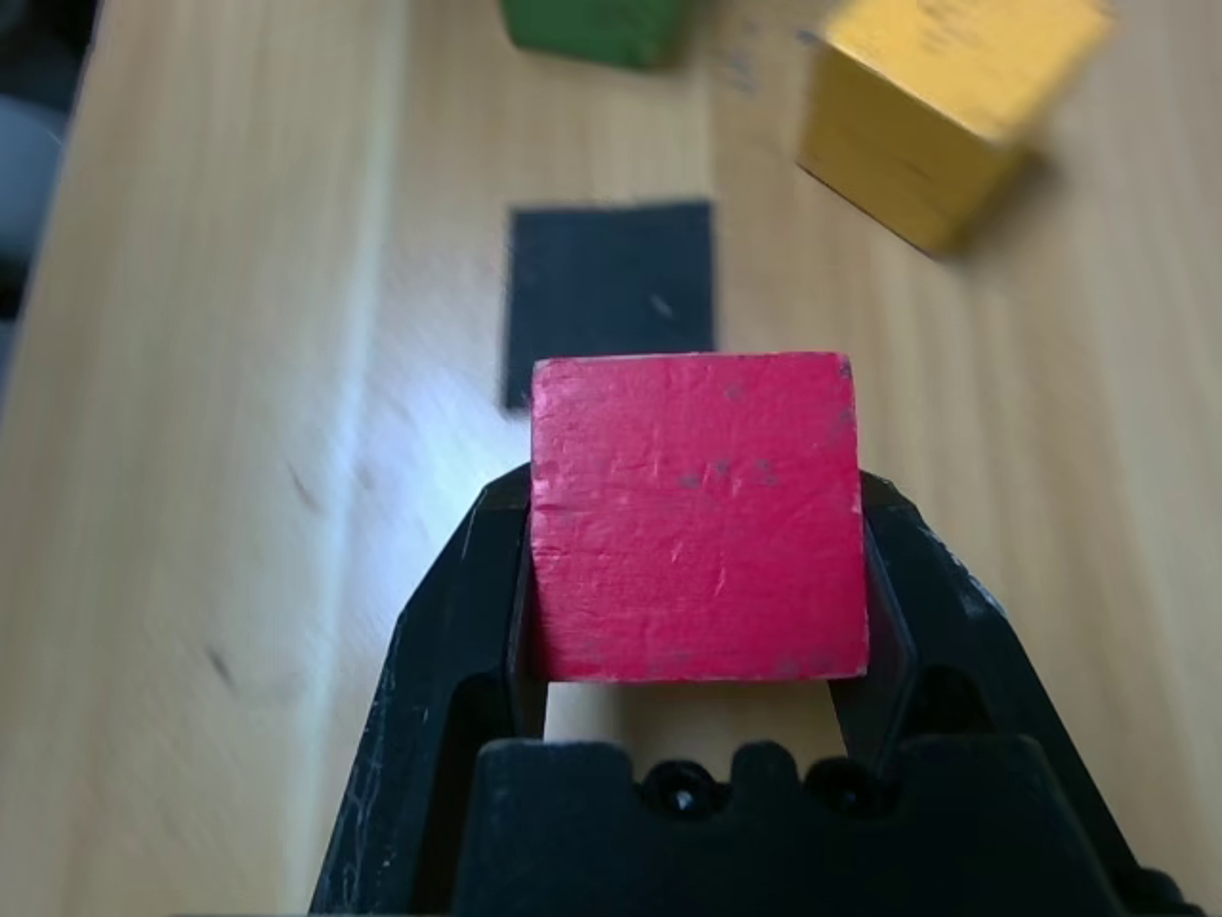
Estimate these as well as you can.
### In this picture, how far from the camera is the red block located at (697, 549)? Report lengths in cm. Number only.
9.5

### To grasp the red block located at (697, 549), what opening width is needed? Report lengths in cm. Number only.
4.2

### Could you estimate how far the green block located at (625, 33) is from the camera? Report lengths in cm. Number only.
17.8

